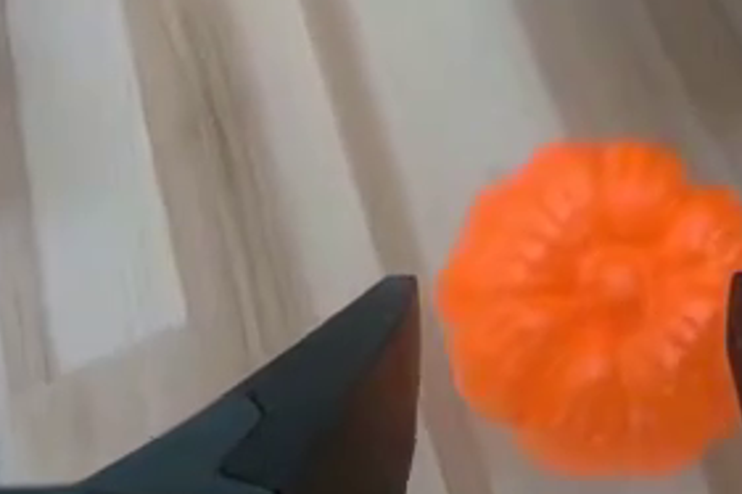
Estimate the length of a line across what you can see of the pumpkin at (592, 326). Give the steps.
Real size ≈ 4.8 cm
Opposite edges: (564, 471), (630, 142)
Apparent size = √((630 - 564)² + (471 - 142)²) = 336 px
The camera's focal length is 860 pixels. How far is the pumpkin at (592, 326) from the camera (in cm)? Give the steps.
Distance = focal length × real size / apparent size = 860 × 4.8 / 336 = 12.3 cm
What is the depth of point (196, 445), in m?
0.063
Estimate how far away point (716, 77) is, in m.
0.161
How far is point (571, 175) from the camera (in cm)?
12.7
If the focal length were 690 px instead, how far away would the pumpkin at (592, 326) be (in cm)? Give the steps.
Distance = focal length × real size / apparent size = 690 × 4.8 / 336 = 9.9 cm
